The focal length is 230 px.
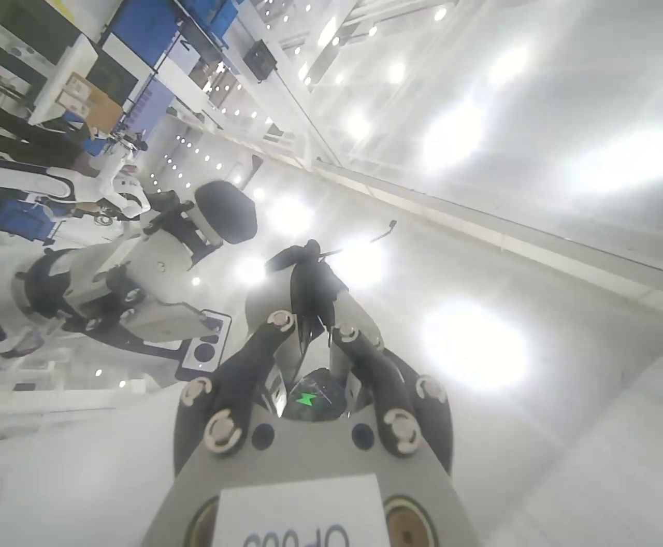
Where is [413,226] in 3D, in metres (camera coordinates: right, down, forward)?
(1.172, -0.568, 2.870)

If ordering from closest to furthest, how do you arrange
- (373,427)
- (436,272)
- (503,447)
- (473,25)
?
(373,427) < (503,447) < (436,272) < (473,25)

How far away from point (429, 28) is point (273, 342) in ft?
17.866

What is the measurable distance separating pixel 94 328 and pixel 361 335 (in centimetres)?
20.2

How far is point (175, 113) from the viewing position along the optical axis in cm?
591.6

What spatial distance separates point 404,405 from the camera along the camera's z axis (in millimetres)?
70

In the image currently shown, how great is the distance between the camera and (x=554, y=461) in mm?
1389

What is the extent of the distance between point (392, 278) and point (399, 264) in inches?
7.75

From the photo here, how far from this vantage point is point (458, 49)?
3.123 meters

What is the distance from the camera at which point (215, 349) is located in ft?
0.739

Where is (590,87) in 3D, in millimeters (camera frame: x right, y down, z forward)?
(2468, -1669, 2095)

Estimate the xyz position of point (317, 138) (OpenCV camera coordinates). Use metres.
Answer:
(-0.018, -2.105, 3.650)

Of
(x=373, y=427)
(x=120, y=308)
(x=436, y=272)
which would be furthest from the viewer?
(x=436, y=272)

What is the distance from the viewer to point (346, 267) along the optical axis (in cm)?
312.8

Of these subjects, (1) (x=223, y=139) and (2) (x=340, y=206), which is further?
(1) (x=223, y=139)

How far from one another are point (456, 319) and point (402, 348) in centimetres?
57.3

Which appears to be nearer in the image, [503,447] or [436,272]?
[503,447]

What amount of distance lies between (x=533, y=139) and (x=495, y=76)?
1.145m

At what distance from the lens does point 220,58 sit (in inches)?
120.95

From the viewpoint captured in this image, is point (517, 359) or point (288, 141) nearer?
point (517, 359)

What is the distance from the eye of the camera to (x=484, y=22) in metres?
3.033

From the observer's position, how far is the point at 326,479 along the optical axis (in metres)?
0.056

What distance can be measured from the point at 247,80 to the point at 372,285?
345.7 centimetres
